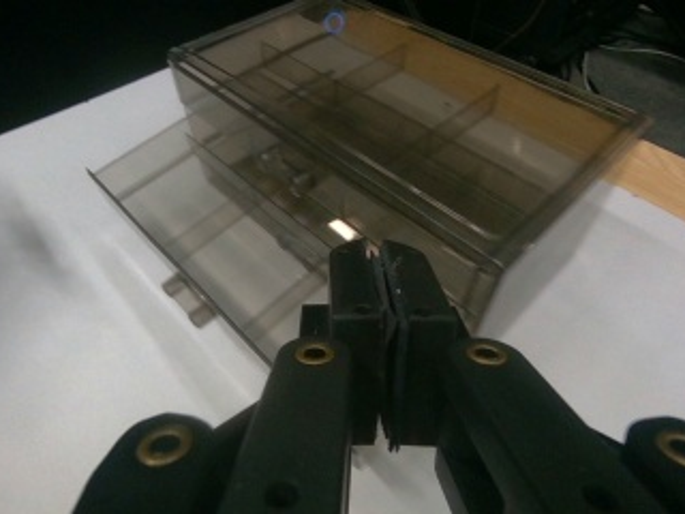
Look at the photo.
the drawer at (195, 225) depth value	12.8 in
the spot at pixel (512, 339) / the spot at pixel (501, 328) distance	0.6 in
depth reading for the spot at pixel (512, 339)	10.6 in
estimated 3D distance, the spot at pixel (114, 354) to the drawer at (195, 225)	4.1 in
